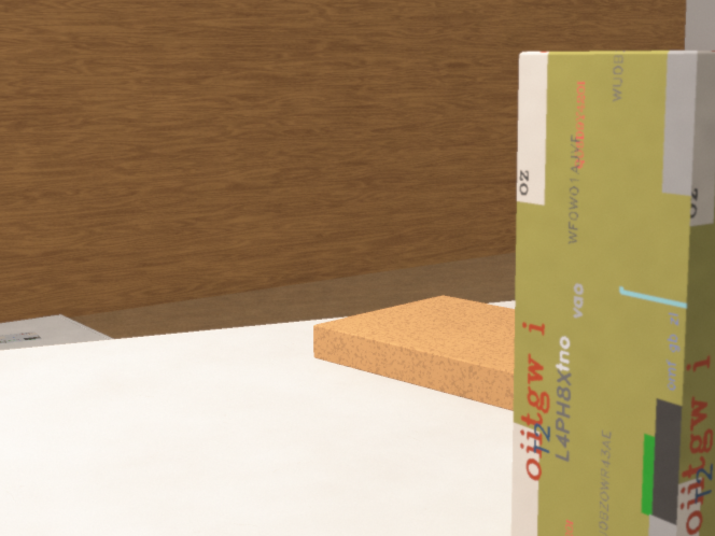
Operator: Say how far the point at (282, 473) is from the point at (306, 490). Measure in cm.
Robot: 2.3
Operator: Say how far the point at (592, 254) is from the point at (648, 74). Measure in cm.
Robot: 5.7
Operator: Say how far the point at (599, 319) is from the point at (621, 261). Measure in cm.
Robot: 2.1
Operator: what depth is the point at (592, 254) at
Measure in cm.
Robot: 34.9
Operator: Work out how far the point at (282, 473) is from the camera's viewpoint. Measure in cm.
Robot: 50.3
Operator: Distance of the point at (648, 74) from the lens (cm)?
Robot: 32.3
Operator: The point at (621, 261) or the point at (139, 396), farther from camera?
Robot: point at (139, 396)
